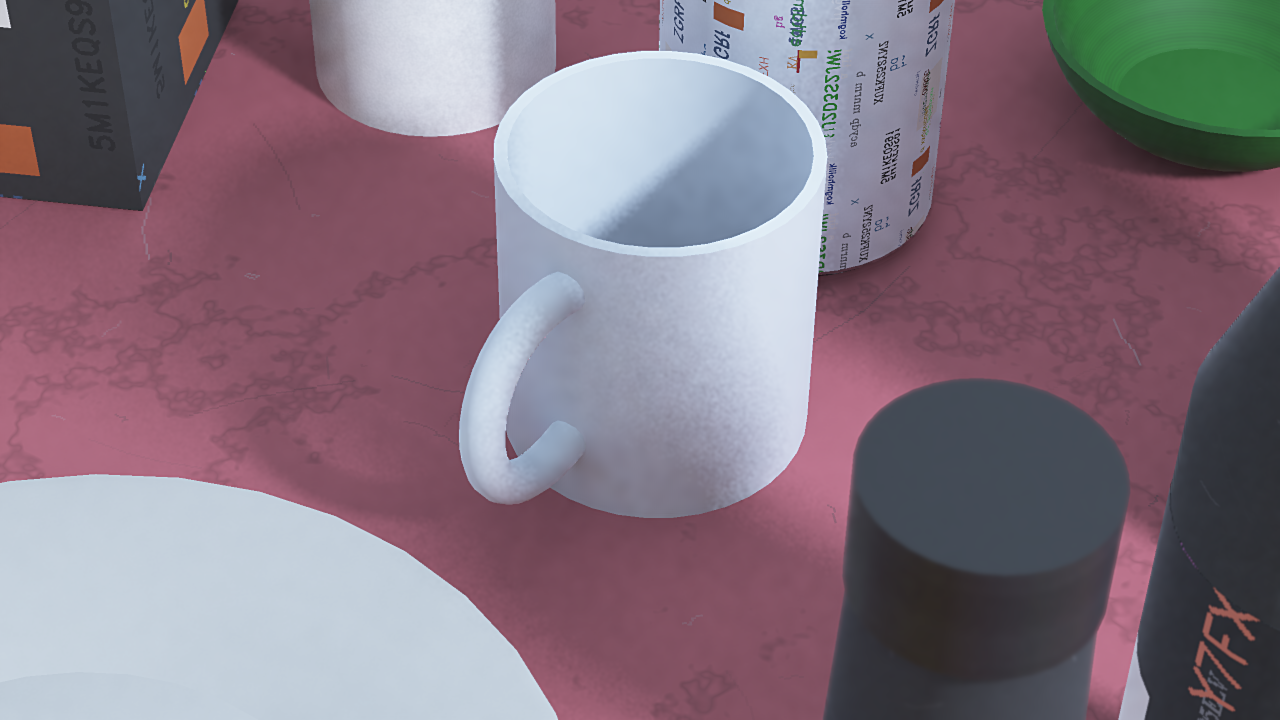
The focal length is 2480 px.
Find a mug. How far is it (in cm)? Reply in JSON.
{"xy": [648, 329], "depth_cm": 54.2}
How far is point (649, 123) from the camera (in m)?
0.593
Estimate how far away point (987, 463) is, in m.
0.271
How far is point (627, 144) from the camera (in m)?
0.597
